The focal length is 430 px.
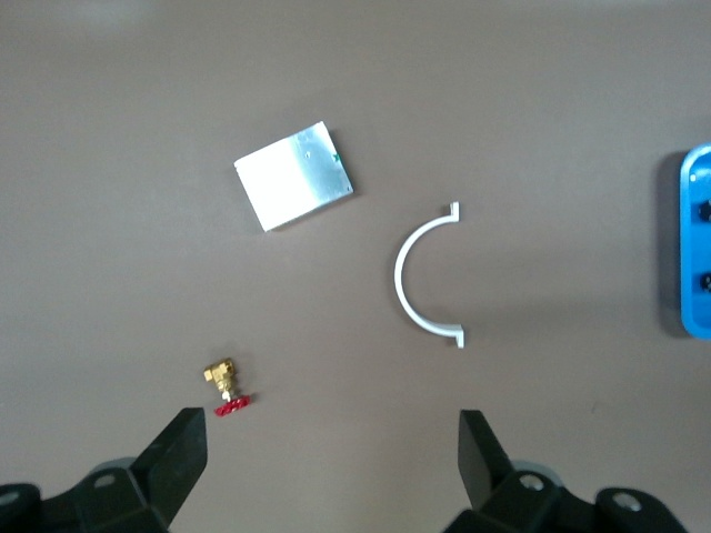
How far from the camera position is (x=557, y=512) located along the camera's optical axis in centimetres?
9.7

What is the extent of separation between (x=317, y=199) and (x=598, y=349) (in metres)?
0.455

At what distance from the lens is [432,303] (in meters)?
0.617

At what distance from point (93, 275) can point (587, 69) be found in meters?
0.752

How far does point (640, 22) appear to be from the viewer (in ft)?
1.894

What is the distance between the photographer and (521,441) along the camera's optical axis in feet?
2.084

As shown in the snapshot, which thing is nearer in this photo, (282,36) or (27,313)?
(282,36)

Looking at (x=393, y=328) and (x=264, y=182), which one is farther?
(x=393, y=328)

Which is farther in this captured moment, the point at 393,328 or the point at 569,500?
the point at 393,328

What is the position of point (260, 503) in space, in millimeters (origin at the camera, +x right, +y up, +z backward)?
(-150, -354, -650)

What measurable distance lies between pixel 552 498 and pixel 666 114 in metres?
0.674

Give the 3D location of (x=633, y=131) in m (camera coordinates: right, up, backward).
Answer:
(0.380, 0.193, -0.590)

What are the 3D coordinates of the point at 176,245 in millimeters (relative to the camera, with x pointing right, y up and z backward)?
(-262, 36, -614)

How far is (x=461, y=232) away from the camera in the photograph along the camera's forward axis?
0.607 metres

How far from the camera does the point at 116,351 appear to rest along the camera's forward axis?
0.630 meters

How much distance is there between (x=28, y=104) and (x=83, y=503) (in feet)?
2.302

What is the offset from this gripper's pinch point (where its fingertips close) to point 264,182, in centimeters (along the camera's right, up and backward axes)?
(-11.3, 17.9, -40.2)

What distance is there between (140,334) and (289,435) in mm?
265

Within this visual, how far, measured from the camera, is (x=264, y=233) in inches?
24.05

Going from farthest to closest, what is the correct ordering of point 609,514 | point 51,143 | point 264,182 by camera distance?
point 51,143
point 264,182
point 609,514

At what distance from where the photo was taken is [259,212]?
57.0 centimetres

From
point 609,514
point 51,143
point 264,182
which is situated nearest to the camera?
point 609,514

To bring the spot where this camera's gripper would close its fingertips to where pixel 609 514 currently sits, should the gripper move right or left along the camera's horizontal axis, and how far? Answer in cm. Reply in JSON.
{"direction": "right", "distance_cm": 6.4}

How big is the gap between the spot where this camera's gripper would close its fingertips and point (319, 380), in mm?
479

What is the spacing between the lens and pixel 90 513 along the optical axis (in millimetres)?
93

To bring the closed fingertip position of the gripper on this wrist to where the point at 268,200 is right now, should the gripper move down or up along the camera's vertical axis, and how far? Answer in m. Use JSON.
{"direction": "up", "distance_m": 0.156}

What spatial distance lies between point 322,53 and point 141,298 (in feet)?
1.413
